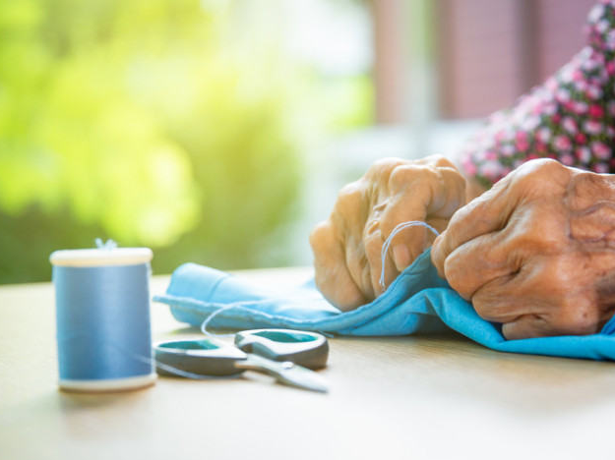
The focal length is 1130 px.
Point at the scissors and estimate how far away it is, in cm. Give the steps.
Pixel: (251, 357)
Edges: (154, 355), (326, 357)
Size in the image = sqrt((326 - 154)^2 + (357 - 355)^2) = 172 px
Physical size: about 7.3 cm
Depth = focal length * physical size / size in the image = 1130 * 7.3 / 172 = 48.0 cm
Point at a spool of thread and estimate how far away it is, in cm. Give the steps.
Pixel: (103, 317)
Edges: (97, 241), (107, 390)
Size in the image = sqrt((107 - 97)^2 + (390 - 241)^2) = 149 px
Physical size: about 6.0 cm
Depth = focal length * physical size / size in the image = 1130 * 6.0 / 149 = 45.5 cm
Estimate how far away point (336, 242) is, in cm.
62.4
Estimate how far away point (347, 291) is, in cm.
60.6
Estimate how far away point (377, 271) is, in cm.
58.7
